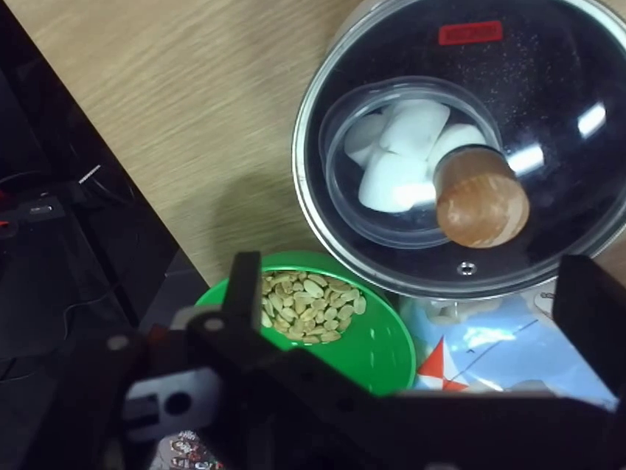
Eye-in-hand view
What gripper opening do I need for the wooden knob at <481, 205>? 3.2 centimeters, roughly.
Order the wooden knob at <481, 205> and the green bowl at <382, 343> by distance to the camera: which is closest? The wooden knob is in front.
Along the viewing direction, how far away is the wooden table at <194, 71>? Depth: 33.7 centimeters.
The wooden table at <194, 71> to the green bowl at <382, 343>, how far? Approximately 21.8 centimeters.
